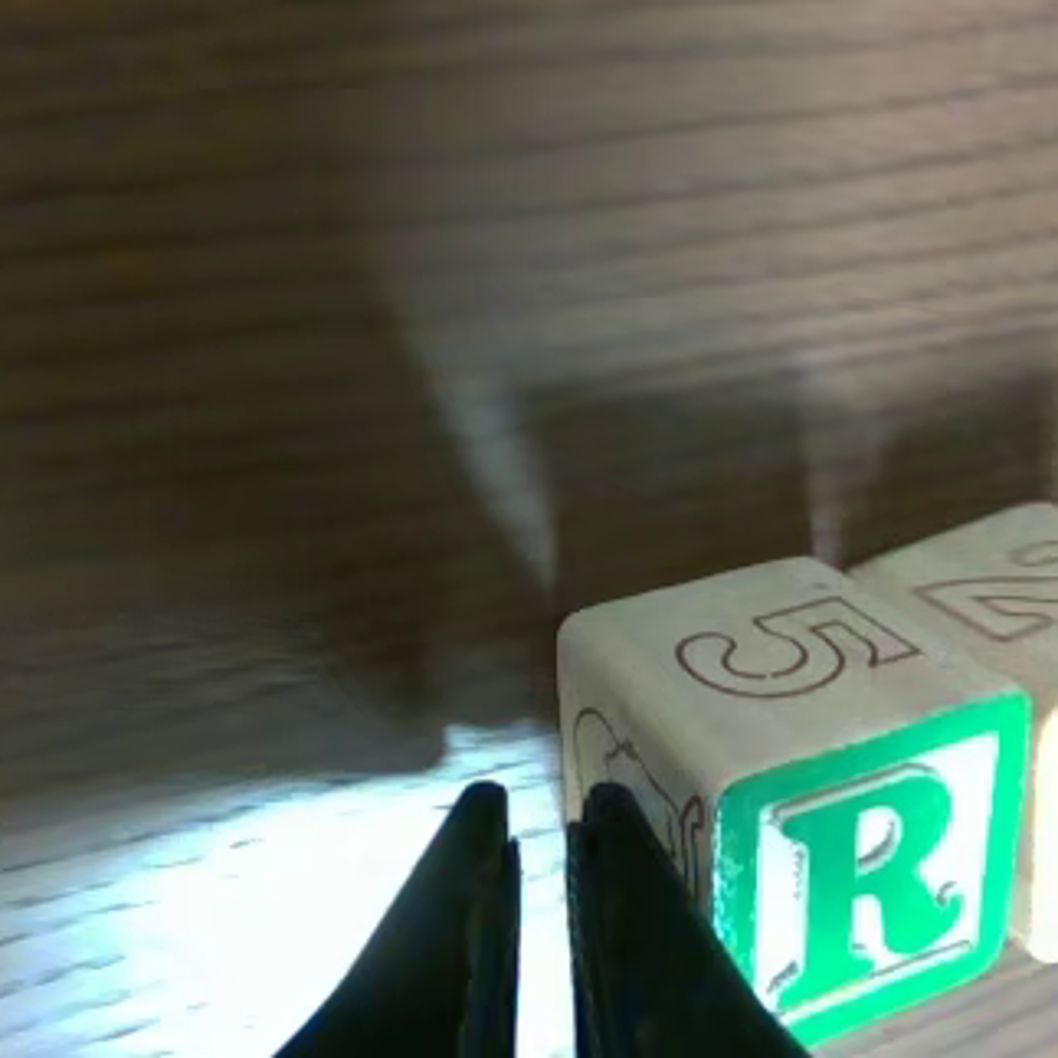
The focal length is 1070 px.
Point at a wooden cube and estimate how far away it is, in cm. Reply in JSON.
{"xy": [807, 735], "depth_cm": 8.2}
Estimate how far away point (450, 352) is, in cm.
9.1
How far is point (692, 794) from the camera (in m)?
0.081
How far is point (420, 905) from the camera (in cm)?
7.3
